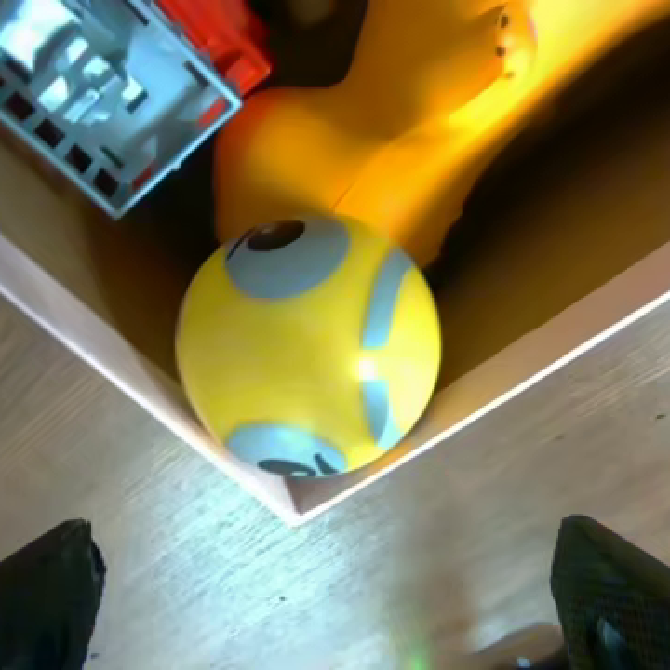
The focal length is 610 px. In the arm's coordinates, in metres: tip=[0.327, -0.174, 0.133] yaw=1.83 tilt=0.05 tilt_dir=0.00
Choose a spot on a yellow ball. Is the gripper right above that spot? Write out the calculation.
Yellow ball: pixel (311, 328)
Spot straight below the gripper: (328, 440)
Offset right in the picture ≈ -0.004 m
Offset up in the picture ≈ 0.022 m
Picture right, in the arm's axes = (cos(yaw), sin(yaw)) = (cos(1.83), sin(1.83)) = (-0.256, 0.967)
Picture up, in the arm's axes = (-sin(yaw), cos(yaw)) = (-0.967, -0.256)
Move = offset right · picture right + offset up · picture up = -0.004 · (-0.256, 0.967) + 0.022 · (-0.967, -0.256) = (-0.020, -0.009) m
Target = tip + move = (0.327, -0.174) + (-0.020, -0.009) = (0.307, -0.183) m
Distance to move = √((-0.020)² + (-0.009)²) = 0.022 m
Lined up (within 0.02 m)? 0.022 ≥ 0.02, so no
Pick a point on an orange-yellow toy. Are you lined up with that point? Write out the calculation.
Orange-yellow toy: pixel (369, 149)
Spot straight below the gripper: (328, 440)
Offset right in the picture ≈ 0.008 m
Offset up in the picture ≈ 0.045 m
Picture right, in the arm's axes = (cos(yaw), sin(yaw)) = (cos(1.83), sin(1.83)) = (-0.256, 0.967)
Picture up, in the arm's axes = (-sin(yaw), cos(yaw)) = (-0.967, -0.256)
Move = offset right · picture right + offset up · picture up = 0.008 · (-0.256, 0.967) + 0.045 · (-0.967, -0.256) = (-0.046, -0.004) m
Target = tip + move = (0.327, -0.174) + (-0.046, -0.004) = (0.281, -0.178) m
Distance to move = √((-0.046)² + (-0.004)²) = 0.046 m
Lined up (within 0.02 m)? 0.046 ≥ 0.02, so no
